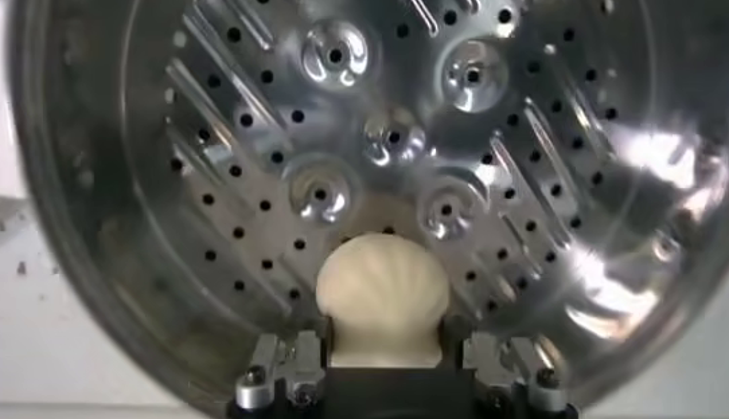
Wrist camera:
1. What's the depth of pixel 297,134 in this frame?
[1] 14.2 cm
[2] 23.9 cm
[2] 23.9 cm
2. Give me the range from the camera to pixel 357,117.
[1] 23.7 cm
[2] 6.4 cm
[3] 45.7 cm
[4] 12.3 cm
[1] 23.7 cm
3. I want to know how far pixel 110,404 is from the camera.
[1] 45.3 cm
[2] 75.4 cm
[1] 45.3 cm
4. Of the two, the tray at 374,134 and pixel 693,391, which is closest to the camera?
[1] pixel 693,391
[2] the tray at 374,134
[2] the tray at 374,134
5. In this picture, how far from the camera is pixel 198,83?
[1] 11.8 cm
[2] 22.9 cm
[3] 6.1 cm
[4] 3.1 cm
[2] 22.9 cm
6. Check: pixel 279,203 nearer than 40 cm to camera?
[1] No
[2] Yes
[2] Yes
